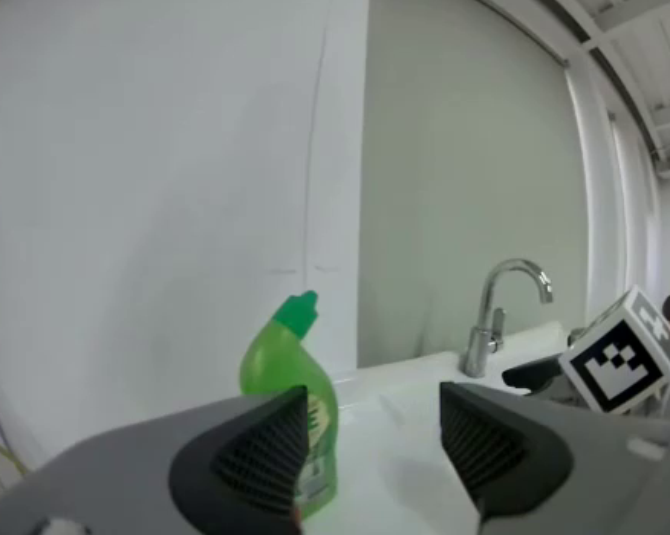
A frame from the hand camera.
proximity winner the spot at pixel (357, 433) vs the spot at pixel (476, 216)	the spot at pixel (357, 433)
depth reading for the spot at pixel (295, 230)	0.386 metres
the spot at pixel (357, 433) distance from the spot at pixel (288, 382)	0.229 metres
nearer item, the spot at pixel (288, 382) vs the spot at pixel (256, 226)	the spot at pixel (288, 382)
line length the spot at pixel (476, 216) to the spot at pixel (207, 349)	0.775 metres
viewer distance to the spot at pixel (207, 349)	0.359 metres
